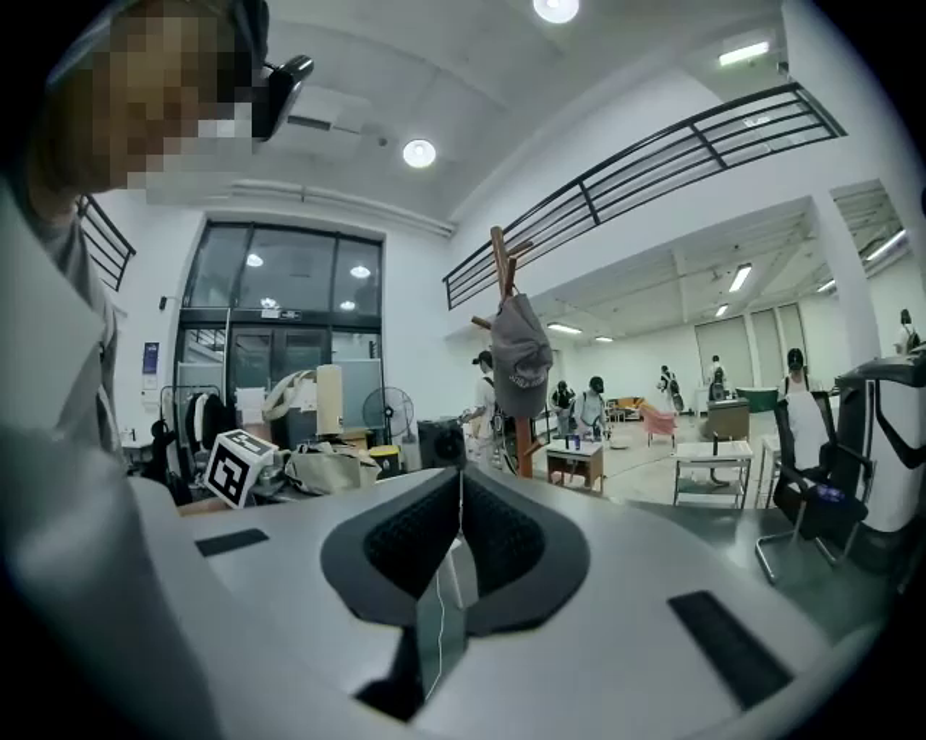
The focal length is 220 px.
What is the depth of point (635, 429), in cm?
437.5
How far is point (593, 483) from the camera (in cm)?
204.2
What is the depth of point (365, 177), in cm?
301.6
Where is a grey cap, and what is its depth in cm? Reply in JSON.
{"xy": [523, 353], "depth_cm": 38.0}
